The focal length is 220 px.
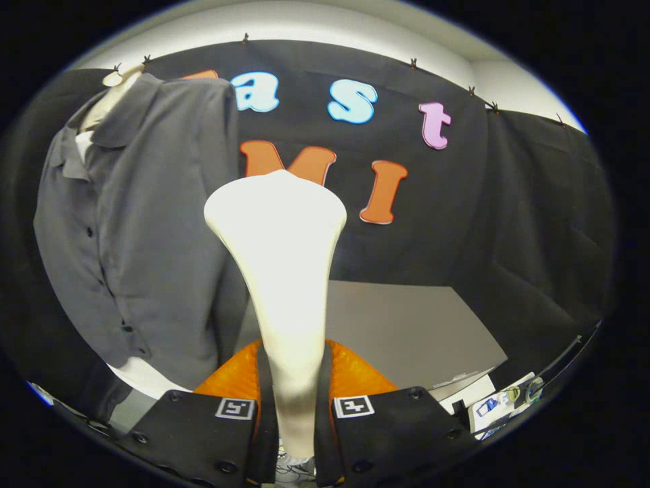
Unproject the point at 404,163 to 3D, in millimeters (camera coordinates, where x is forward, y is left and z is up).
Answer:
(881, -372, 417)

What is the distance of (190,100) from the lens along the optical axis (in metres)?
0.179

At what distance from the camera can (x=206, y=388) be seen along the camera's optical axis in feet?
0.214

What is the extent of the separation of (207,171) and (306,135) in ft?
2.344

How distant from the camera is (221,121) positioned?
0.663 ft

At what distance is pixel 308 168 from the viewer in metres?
0.869

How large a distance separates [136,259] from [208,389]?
263mm

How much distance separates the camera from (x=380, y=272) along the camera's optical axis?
1.165 m

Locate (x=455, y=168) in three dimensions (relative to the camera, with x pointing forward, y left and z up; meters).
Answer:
(0.905, -0.686, 0.440)

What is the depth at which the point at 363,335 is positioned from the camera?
35.4 cm

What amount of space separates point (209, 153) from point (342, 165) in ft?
2.437

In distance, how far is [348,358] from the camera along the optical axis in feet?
0.361

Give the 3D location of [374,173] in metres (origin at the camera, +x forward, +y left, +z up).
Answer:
(0.900, -0.223, 0.351)

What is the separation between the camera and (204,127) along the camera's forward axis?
199 mm

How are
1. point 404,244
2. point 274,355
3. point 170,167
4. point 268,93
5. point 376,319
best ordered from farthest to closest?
point 404,244, point 268,93, point 376,319, point 170,167, point 274,355

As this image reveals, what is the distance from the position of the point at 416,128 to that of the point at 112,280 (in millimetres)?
1177

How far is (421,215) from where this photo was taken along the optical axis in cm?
101.7

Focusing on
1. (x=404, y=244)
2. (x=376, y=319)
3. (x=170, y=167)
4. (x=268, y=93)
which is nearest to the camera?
(x=170, y=167)

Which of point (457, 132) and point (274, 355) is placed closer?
point (274, 355)

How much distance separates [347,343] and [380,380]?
0.905 feet

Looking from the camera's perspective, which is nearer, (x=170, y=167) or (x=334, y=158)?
(x=170, y=167)

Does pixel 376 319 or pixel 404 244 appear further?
pixel 404 244

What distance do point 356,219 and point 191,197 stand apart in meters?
0.844
